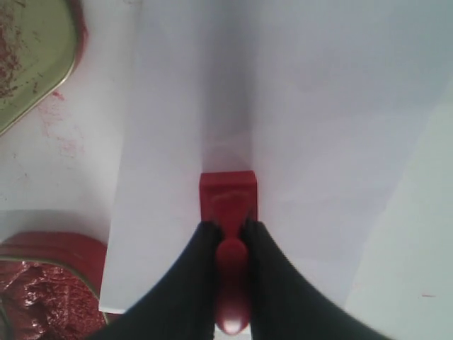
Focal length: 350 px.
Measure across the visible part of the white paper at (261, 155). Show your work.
Physical span ≈ 12.0 cm
Edges: (122, 155), (408, 155)
Span in pixels = 408 - 122 = 286 px
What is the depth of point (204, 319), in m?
0.079
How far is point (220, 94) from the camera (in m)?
0.140
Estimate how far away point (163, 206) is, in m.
0.160
